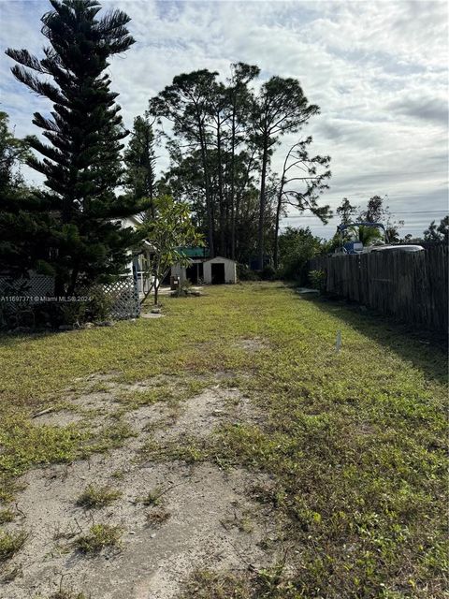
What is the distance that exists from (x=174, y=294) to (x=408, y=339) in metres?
13.9

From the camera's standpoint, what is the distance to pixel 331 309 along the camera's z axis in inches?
459

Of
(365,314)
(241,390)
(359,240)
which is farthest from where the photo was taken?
(359,240)

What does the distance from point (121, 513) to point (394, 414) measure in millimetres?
2461

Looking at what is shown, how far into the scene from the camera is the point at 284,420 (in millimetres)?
3580

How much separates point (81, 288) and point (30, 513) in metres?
8.39

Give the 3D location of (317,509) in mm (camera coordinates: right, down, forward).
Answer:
(529, 1194, 2328)

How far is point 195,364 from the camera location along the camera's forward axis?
573 cm

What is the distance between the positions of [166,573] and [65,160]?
32.7 feet

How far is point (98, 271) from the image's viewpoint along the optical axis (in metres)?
10.3

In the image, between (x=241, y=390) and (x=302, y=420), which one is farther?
(x=241, y=390)

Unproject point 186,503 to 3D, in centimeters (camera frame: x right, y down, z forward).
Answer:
(-23, 123, 247)

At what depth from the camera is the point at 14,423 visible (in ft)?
12.4

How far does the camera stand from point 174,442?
329cm

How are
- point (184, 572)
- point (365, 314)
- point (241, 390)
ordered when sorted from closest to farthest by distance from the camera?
point (184, 572)
point (241, 390)
point (365, 314)

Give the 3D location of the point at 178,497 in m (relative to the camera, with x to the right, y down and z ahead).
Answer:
(-0.29, 1.22, 2.53)

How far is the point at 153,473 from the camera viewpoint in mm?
2828

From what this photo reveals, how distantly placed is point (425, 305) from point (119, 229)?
23.5 ft

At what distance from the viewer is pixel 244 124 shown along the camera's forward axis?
34.6 m

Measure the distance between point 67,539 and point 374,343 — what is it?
5467 mm

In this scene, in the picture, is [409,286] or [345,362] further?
[409,286]

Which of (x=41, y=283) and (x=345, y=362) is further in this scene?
(x=41, y=283)

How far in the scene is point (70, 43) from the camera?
9.54 metres
